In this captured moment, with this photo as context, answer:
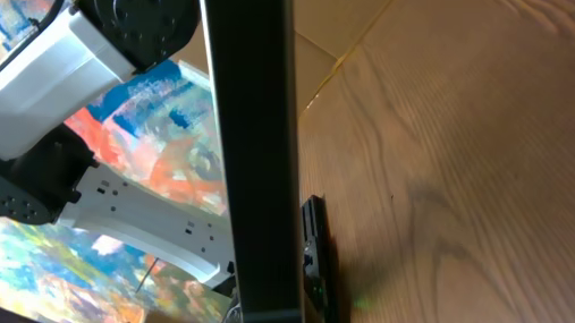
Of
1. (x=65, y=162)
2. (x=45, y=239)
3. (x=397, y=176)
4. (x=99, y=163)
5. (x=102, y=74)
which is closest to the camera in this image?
(x=102, y=74)

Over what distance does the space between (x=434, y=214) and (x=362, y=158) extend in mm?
205

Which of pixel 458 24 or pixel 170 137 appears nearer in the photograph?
pixel 458 24

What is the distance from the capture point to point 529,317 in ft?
0.979

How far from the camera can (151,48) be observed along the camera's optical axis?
9.08 inches

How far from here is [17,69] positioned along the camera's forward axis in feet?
0.836

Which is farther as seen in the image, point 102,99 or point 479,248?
point 102,99

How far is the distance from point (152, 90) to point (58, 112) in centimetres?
69.4

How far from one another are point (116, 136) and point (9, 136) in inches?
29.88

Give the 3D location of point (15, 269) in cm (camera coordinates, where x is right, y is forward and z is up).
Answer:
(-108.8, 136.8, -43.0)

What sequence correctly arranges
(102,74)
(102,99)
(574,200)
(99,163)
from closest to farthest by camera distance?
1. (102,74)
2. (574,200)
3. (99,163)
4. (102,99)

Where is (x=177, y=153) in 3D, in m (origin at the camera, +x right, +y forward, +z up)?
(-0.321, 1.053, 0.023)

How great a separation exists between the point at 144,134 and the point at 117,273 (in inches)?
27.43

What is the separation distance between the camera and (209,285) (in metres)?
0.441

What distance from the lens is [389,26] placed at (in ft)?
2.509

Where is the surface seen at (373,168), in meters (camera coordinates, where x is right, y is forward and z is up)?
(0.132, 0.581, -0.011)

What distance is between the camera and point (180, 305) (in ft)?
4.979

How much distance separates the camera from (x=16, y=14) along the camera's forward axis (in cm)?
81.6

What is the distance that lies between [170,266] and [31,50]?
1.250 metres

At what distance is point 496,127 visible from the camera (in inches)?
16.37

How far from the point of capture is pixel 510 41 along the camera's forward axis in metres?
0.460

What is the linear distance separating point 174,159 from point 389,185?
721mm
